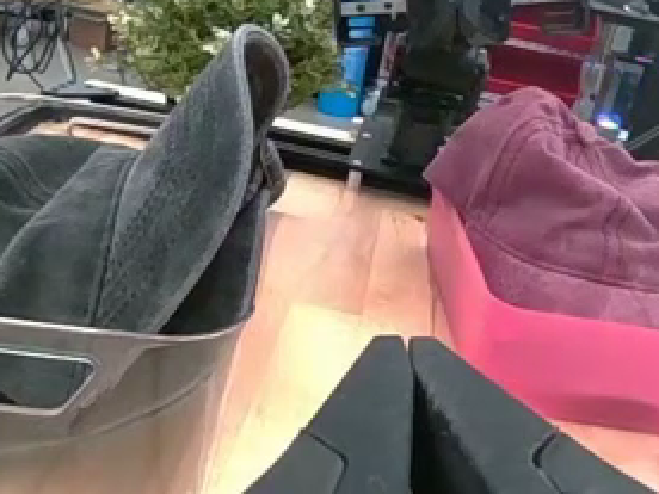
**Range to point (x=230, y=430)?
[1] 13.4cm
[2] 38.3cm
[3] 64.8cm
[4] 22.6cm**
2

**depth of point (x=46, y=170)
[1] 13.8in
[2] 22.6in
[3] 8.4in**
1

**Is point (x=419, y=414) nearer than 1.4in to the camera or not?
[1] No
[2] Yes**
1

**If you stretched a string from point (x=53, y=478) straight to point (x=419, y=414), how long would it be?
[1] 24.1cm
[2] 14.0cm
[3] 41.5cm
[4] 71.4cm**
1

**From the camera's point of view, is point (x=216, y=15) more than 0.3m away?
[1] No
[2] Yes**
2

